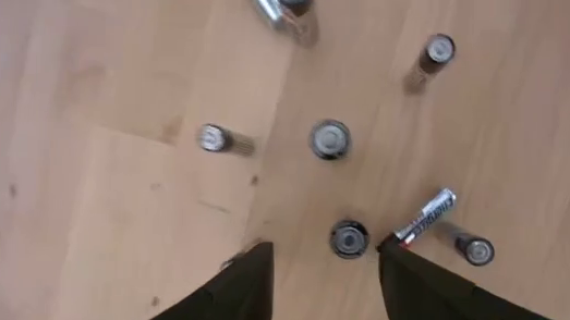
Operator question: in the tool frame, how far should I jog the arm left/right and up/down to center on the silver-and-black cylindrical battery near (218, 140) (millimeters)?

Move the gripper 40 mm left and 31 mm up.

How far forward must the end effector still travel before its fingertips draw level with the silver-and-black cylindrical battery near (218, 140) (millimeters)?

Still 33 mm.

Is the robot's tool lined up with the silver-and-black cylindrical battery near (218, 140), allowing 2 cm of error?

no

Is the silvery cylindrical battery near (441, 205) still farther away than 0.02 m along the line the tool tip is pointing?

yes

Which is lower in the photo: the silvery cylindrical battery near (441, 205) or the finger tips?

The finger tips are lower in the photo.

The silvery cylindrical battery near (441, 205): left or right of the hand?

Right, that's it.

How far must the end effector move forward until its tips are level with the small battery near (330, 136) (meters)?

0.023 m more.

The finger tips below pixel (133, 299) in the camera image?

No.

